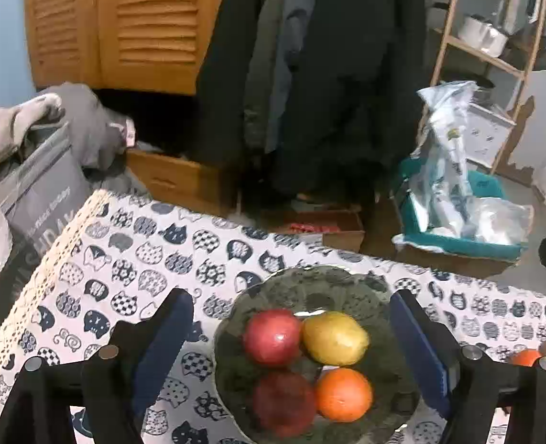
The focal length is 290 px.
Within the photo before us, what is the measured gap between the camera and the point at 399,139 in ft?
1.87

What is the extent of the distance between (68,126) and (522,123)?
6.787ft

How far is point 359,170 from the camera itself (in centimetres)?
66.1

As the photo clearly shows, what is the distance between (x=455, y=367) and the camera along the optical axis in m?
0.06

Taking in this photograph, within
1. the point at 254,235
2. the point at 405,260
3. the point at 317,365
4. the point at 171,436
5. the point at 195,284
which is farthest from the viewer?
the point at 405,260

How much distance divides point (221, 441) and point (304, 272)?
0.25m

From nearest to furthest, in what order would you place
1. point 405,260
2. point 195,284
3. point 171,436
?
point 171,436 → point 195,284 → point 405,260

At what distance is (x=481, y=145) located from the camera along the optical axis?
666mm

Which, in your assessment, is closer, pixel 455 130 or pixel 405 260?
pixel 455 130

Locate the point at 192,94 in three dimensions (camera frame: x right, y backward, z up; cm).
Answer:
(-19.7, -64.4, 30.6)

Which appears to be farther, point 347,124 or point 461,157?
point 347,124

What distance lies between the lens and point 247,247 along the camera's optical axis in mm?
421

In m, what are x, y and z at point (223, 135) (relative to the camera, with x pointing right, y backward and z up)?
(-0.107, -0.603, 0.183)

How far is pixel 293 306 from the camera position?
38.7 centimetres

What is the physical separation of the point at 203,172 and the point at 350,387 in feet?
2.23

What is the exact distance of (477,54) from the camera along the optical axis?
540 millimetres

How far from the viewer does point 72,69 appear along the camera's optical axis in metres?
0.64

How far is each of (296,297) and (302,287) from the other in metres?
0.02

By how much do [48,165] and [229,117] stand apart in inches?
14.58

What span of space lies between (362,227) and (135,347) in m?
0.78

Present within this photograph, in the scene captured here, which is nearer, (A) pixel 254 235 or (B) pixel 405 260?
(A) pixel 254 235

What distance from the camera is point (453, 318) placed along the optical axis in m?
0.36

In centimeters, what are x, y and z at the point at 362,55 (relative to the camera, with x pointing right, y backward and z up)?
(15.2, -43.5, 29.0)
